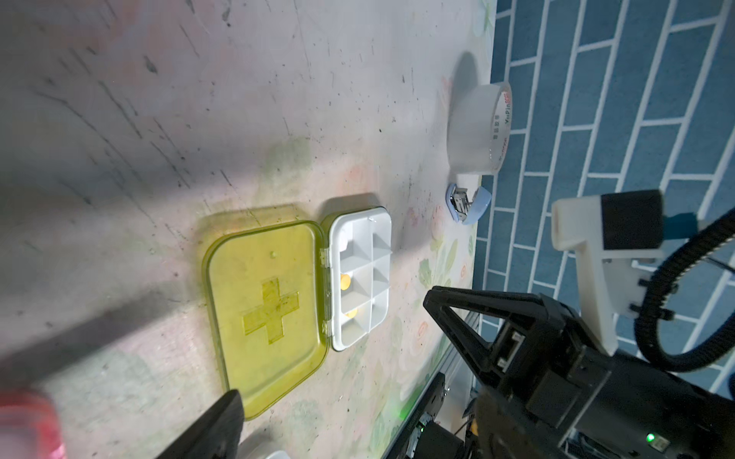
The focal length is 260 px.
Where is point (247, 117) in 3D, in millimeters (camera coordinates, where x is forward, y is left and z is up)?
(121, 53, 57)

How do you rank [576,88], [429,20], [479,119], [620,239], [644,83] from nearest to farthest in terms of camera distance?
1. [620,239]
2. [429,20]
3. [479,119]
4. [644,83]
5. [576,88]

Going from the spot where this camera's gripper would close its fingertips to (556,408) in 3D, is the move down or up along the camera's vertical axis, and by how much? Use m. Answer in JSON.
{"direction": "down", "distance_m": 0.031}

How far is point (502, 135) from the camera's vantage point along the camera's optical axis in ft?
0.99

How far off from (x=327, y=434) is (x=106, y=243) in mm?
210

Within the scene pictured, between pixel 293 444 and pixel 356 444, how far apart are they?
10.2 cm

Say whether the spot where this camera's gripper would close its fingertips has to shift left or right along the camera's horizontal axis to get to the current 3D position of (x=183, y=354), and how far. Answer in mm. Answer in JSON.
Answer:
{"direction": "left", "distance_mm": 82}

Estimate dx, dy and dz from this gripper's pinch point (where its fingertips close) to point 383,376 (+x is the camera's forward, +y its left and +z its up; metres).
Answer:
(0.185, -0.026, -0.083)

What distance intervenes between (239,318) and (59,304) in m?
0.07

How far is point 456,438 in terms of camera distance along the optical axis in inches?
13.87

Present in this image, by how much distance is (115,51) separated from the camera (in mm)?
86

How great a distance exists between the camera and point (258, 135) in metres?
0.13

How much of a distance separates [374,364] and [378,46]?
0.841 feet

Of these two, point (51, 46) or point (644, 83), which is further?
point (644, 83)

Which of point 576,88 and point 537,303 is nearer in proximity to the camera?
point 537,303

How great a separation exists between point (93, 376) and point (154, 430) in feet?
0.12

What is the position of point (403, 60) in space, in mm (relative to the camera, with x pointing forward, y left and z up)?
(203, -35, 137)

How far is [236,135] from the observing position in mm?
119

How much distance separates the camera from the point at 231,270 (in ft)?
0.42

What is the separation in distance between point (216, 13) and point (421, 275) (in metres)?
0.27

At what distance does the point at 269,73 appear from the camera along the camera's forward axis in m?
0.13

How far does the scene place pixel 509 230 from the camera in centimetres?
49.0

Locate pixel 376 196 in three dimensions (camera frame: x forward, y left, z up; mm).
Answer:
(210, -14, 37)

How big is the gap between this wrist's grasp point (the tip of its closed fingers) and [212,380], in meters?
0.09

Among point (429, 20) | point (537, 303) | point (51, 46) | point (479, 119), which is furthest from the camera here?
point (479, 119)

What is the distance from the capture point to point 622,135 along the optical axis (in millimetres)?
353

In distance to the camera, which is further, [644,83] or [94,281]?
[644,83]
